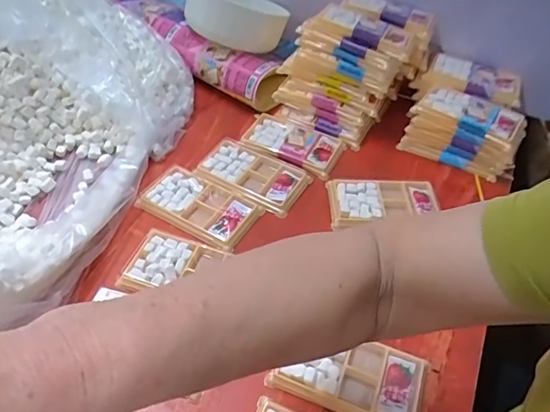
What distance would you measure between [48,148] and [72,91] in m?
0.08

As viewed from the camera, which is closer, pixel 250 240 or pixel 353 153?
pixel 250 240

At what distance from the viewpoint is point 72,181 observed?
1.889 ft

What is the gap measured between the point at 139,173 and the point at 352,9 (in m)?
0.39

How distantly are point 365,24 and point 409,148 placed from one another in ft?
0.60

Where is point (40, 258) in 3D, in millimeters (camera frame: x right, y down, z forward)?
(-226, 51, 443)

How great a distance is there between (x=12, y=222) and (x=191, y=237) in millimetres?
202

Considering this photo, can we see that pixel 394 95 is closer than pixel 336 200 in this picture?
No

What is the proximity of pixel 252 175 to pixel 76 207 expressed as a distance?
0.22m

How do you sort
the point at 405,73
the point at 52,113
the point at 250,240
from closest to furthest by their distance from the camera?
1. the point at 250,240
2. the point at 52,113
3. the point at 405,73

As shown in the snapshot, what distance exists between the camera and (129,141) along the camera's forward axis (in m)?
0.61

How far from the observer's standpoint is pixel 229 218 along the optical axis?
1.762 feet

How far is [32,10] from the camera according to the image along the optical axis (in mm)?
641

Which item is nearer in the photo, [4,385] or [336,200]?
[4,385]

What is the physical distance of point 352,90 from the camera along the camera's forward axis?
64.8 centimetres

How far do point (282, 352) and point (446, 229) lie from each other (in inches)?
4.94

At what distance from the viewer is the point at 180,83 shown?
692 millimetres

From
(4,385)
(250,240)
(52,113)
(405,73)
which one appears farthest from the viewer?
(405,73)

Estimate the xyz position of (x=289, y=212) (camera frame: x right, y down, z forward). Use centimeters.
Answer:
(1.9, 0.8, 57.7)

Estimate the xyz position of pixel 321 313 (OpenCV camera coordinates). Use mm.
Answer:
(27, 62, 264)

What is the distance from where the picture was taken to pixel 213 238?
0.52 metres

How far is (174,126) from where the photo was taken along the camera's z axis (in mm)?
648

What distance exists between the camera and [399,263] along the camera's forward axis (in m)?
0.29
